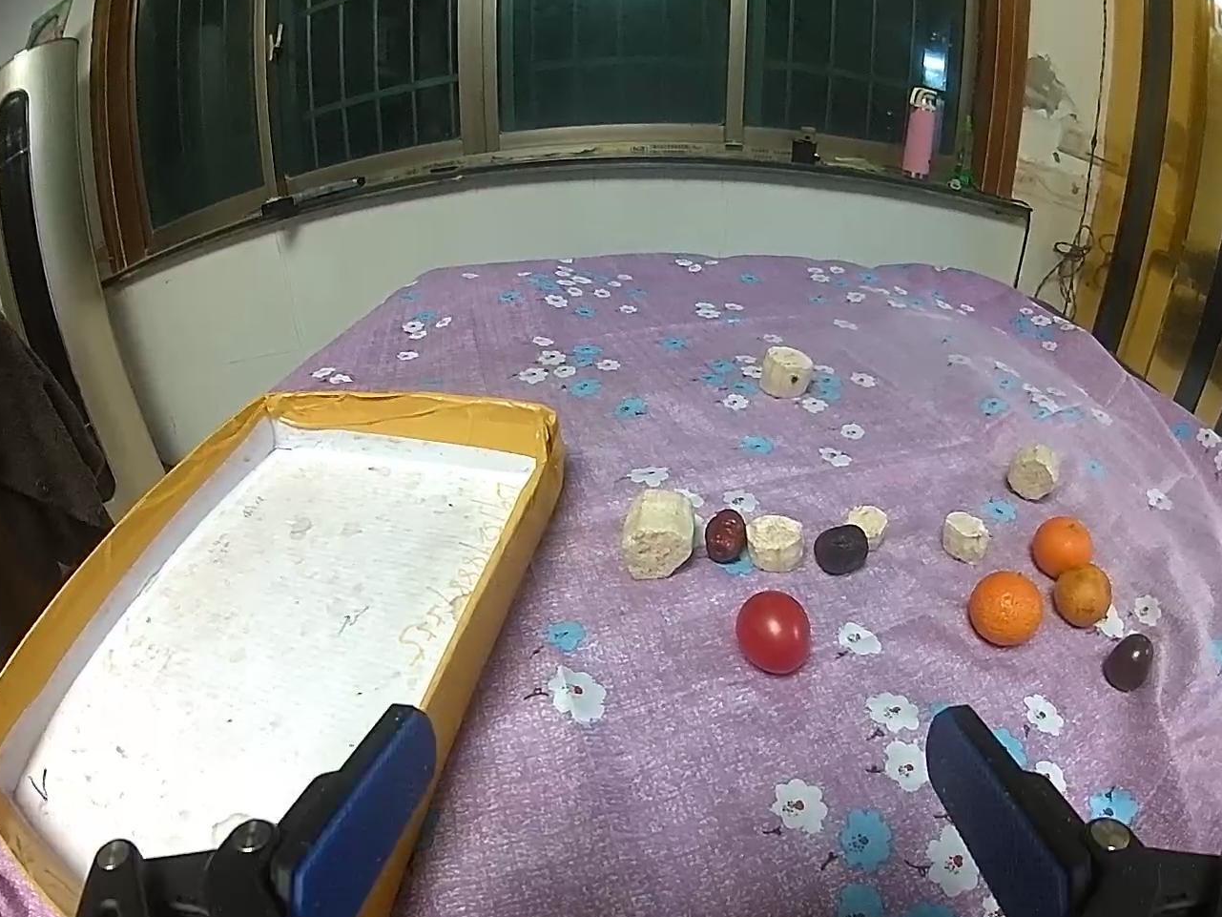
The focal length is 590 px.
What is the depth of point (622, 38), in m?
1.02
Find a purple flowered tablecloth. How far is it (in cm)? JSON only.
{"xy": [689, 848], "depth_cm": 16.6}
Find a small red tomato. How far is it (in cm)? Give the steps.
Location: (772, 631)
Opposite edges: (772, 590), (772, 675)
Size in pixels = 675 − 590 = 85 px
Actual size ≈ 3.2 cm
Distance = focal length × actual size ÷ size in pixels = 590 × 3.2 ÷ 85 = 22.2 cm
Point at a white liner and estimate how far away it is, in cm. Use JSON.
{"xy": [418, 561], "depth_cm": 26.1}
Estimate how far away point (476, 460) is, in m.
0.32
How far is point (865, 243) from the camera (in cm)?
122.3
